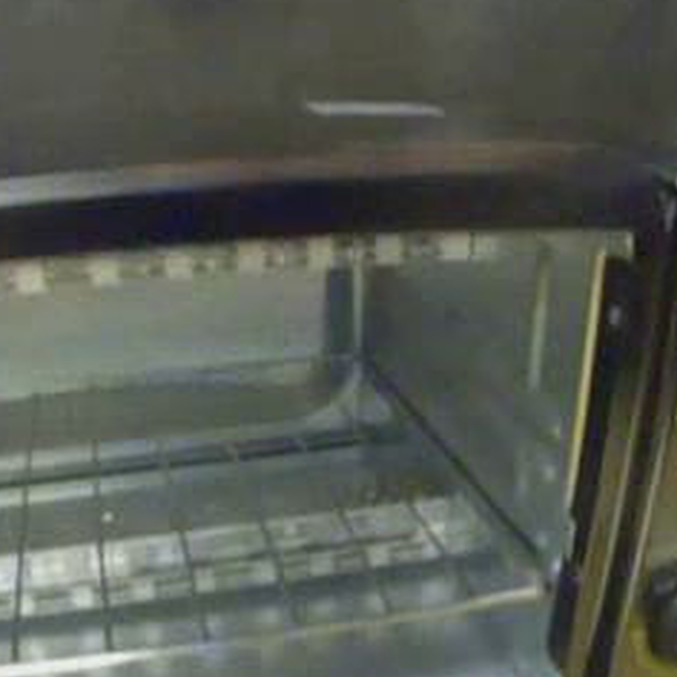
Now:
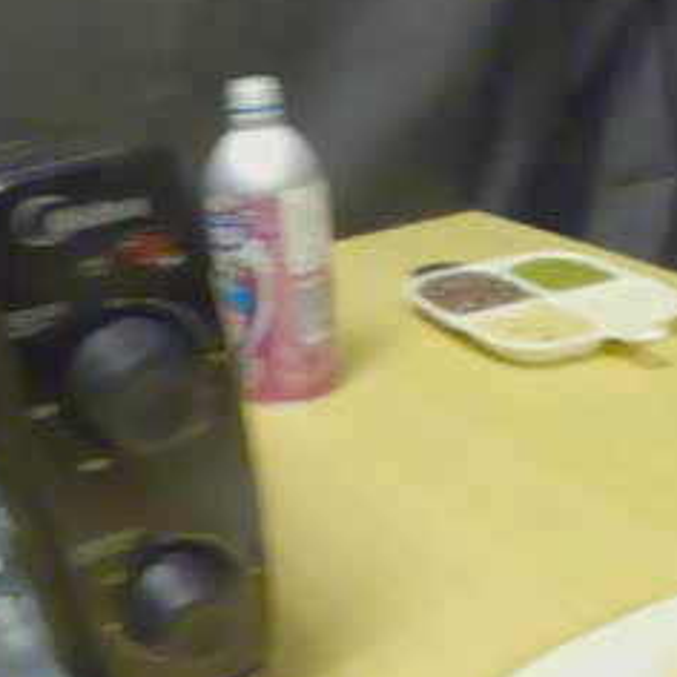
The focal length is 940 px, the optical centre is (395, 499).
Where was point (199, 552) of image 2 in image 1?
out of view
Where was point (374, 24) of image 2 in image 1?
out of view
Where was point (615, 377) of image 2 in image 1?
out of view
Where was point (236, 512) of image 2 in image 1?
out of view
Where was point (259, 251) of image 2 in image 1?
out of view
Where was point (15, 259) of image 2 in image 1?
out of view
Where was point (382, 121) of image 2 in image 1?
out of view
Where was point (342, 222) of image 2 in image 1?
out of view
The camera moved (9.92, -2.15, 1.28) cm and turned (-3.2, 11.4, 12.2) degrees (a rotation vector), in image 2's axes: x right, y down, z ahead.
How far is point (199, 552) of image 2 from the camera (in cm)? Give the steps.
In image 1: out of view, so can't triangulate
Estimated depth ≈ 24.7 cm
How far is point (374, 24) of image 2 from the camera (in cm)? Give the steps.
In image 1: out of view, so can't triangulate
Estimated depth ≈ 70.7 cm
